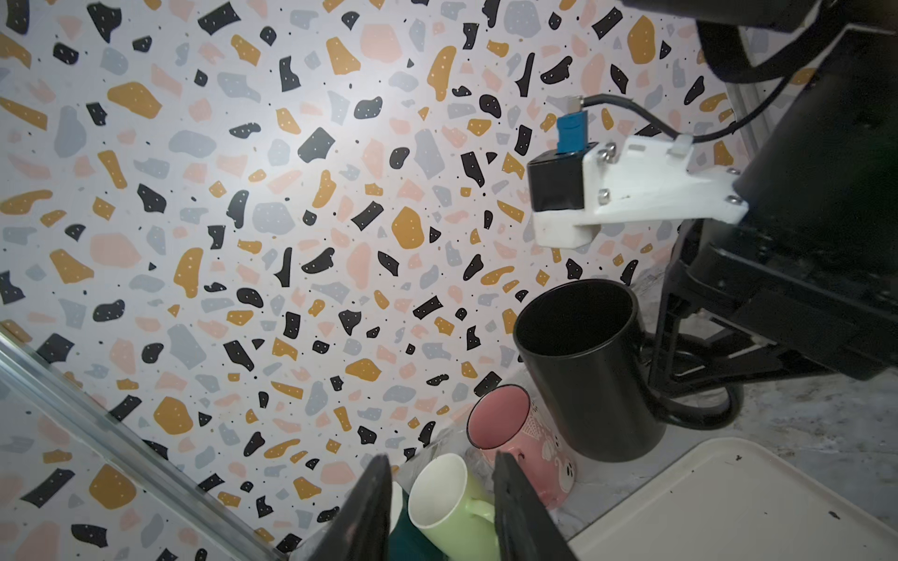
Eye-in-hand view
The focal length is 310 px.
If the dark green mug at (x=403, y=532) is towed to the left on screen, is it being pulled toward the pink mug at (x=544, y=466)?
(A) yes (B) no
(B)
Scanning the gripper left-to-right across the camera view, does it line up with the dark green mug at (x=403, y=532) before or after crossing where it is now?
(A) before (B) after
(A)
